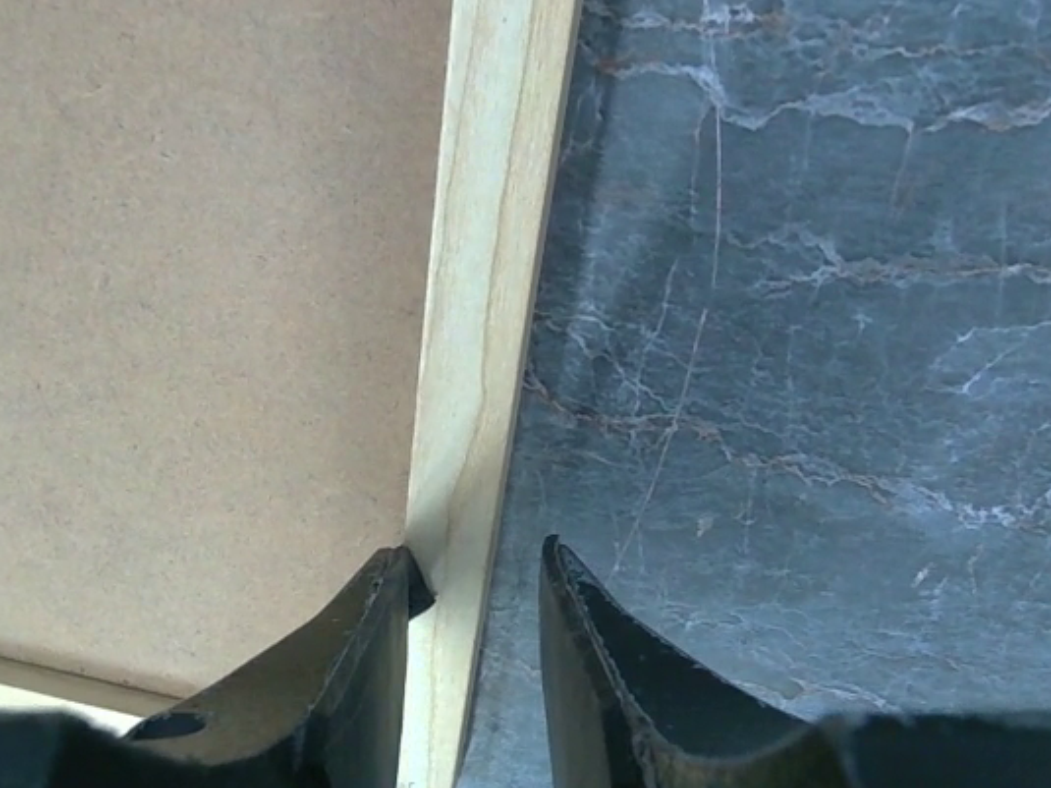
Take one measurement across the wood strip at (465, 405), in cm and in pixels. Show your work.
Real span ≈ 1.6 cm
Edges: (417, 400), (515, 411)
Span in the image = √((515 − 417)² + (411 − 400)²) = 99 px
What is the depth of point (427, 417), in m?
0.141
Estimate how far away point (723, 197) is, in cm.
12.6
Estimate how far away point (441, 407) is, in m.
0.140
